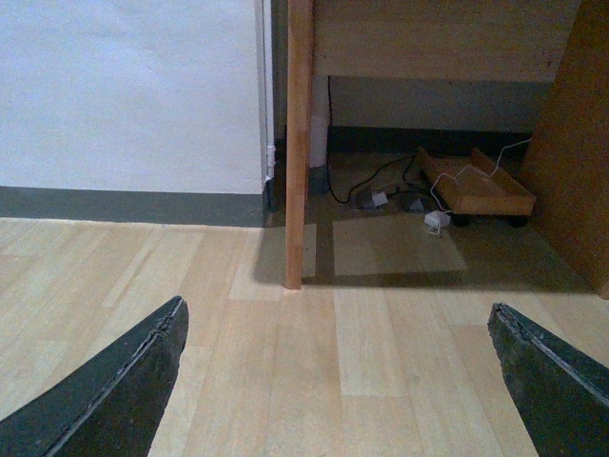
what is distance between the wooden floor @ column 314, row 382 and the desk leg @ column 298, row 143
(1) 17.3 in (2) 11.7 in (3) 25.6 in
1
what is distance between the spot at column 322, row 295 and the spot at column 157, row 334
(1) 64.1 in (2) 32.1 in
2
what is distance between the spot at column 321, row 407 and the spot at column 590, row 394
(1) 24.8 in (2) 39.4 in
1
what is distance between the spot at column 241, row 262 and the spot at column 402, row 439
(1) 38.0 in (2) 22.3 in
2
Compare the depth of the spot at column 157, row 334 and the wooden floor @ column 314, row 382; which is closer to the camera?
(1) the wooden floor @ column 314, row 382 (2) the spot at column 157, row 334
2
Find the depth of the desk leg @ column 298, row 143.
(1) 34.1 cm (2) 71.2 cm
2
